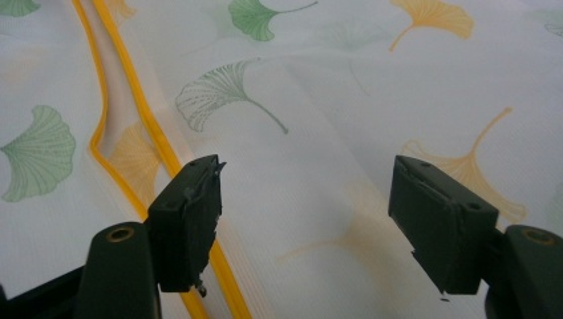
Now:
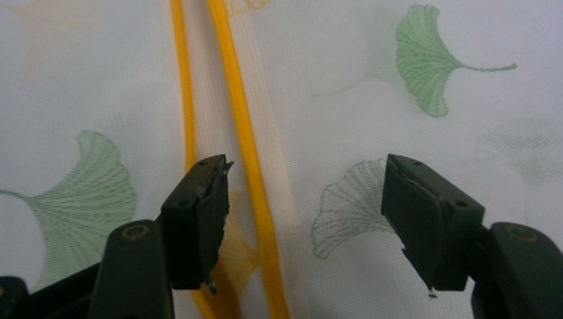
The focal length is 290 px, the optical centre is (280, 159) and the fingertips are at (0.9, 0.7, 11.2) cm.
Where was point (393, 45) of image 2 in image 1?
[229, 16]
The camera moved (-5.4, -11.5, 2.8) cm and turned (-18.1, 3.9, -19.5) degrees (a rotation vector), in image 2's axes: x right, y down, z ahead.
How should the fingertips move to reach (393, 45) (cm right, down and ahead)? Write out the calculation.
Match in image 1: (229, 16)
Lens distortion: small
Corrected for the turn = (229, 16) rotated by (18.1, -3.9, 19.5) degrees = (276, -142)
Shift in y = -142 − 45 = -187 px
Pixels from centre = -142 − 159 = -301 px
Depth = (focal length × move down − pixels from centre × move ahead) / shift = (290 × (-11.5) − (-301) × 2.8) / (-187) = (-3335 − (-842.8)) / (-187) = -2492.2 / (-187) = 13.3 cm
Right of the camera = (x − centre x) × depth / focal length = (393 − 280) × 13.3 / 290 = 5.2 cm
Down from the camera = (y − centre y) × depth / focal length = (45 − 159) × 13.3 / 290 = -5.2 cm
Offset = (right, down, depth) − fingertips = (5.2, -5.2, 13.3) − (0.9, 0.7, 11.2) = (4.3, -5.9, 2.1) cm
Would closing now pinch that exact spot? no
